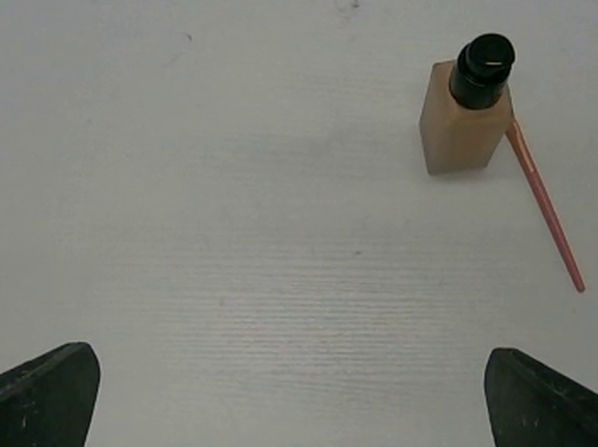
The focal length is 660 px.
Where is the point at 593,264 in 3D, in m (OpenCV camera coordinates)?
(0.150, 0.021, 0.332)

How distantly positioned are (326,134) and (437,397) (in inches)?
5.91

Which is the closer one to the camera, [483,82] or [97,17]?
[483,82]

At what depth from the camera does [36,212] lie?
36.3 cm

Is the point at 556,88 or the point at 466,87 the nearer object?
the point at 466,87

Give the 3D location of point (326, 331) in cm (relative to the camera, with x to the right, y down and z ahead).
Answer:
(1.4, 5.5, 33.3)

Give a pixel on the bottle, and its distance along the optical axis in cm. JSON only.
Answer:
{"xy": [466, 121], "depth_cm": 28.9}

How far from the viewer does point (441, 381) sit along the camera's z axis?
0.32 m

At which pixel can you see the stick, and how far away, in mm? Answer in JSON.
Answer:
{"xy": [546, 205], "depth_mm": 340}

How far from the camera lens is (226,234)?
0.35 metres

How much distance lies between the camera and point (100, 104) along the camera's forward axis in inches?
14.88

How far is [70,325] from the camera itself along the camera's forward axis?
1.126ft

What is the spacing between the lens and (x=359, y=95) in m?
0.37

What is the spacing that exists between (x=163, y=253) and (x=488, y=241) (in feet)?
0.56

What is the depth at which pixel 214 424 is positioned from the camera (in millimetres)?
324

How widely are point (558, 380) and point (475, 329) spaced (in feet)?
0.71

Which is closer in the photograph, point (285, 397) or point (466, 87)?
point (466, 87)

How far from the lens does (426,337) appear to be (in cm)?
32.8

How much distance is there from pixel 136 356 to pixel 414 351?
141 millimetres
